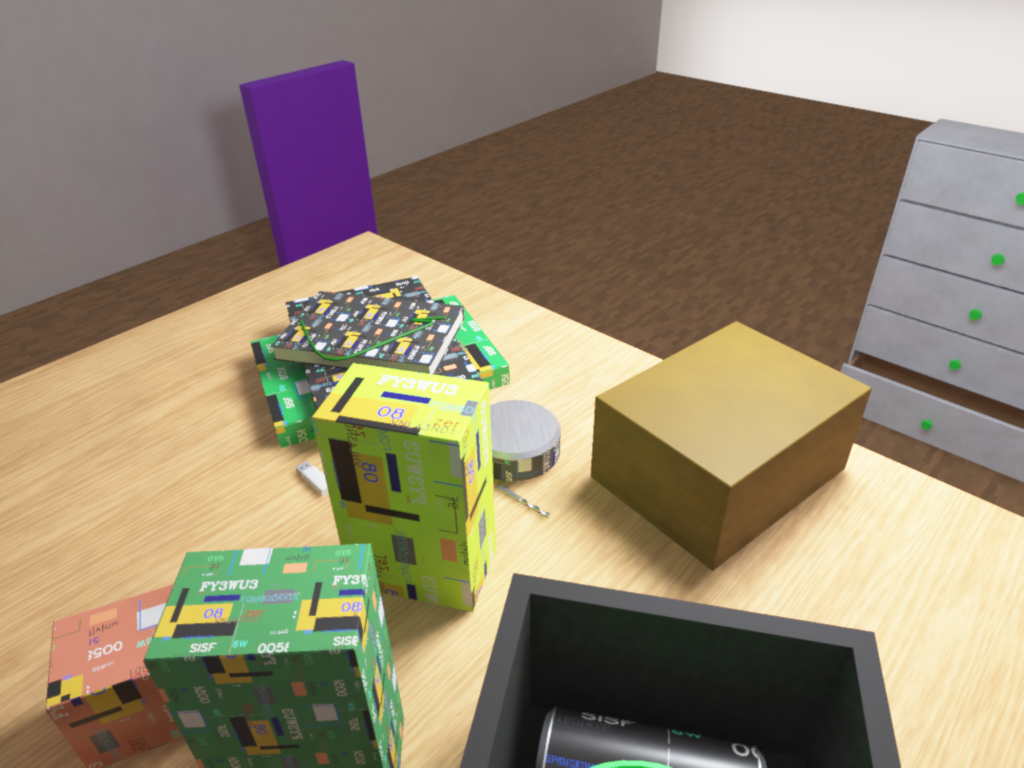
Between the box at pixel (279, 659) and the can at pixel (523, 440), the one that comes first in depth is the box.
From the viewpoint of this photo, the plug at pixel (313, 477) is sixty-seven centimetres away.
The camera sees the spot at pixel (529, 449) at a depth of sixty-five centimetres.
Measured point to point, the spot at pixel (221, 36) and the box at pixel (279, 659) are three hundred seven centimetres apart.
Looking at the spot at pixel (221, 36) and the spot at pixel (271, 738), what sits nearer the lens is the spot at pixel (271, 738).
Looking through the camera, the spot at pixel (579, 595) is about forty-two centimetres away.
